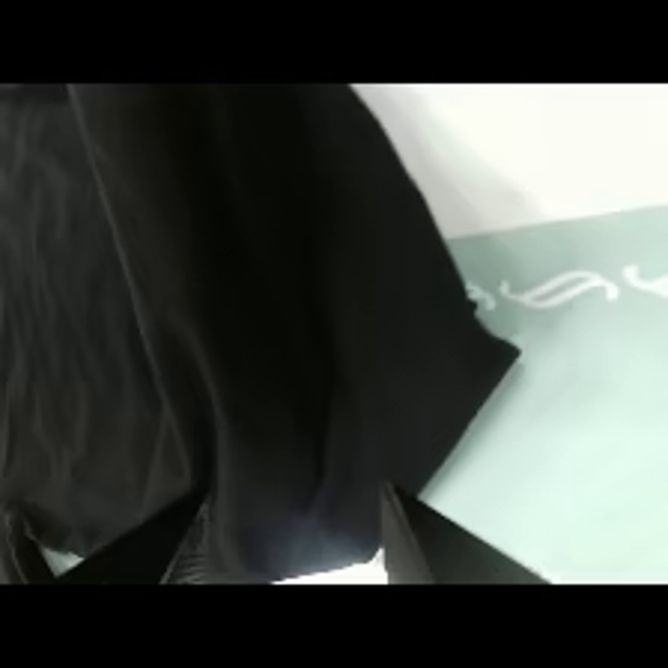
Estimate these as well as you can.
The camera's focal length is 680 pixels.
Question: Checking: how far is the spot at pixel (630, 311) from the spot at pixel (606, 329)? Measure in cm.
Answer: Around 0.8 centimetres, point to point.

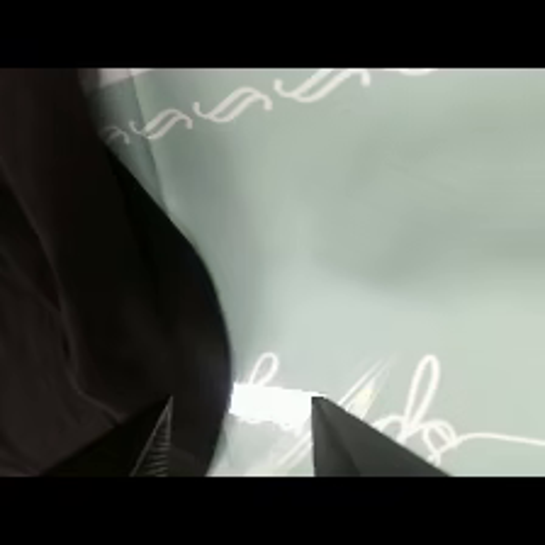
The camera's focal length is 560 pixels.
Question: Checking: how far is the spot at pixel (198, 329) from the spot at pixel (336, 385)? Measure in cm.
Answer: Around 6.6 centimetres, point to point.

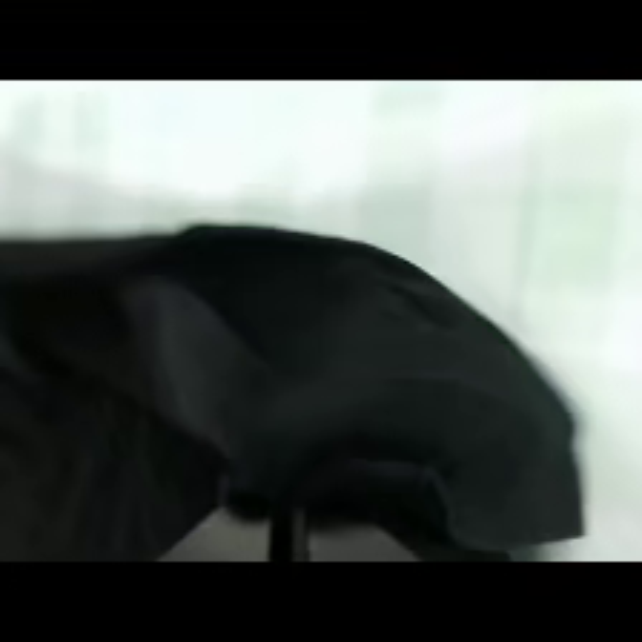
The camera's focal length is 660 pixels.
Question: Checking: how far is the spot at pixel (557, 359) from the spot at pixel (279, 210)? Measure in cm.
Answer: Around 16.3 centimetres, point to point.

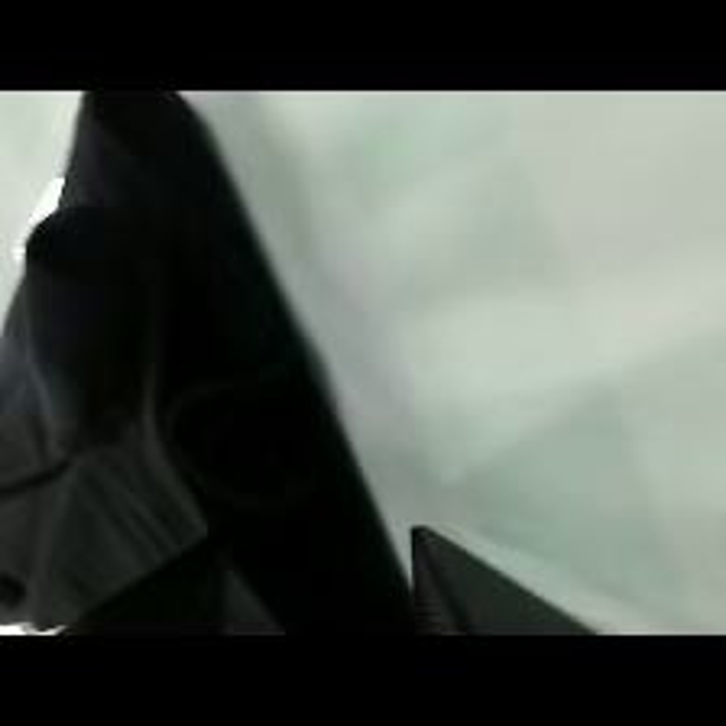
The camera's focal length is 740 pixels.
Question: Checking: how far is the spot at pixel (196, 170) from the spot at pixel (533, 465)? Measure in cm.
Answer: Around 11.8 centimetres, point to point.

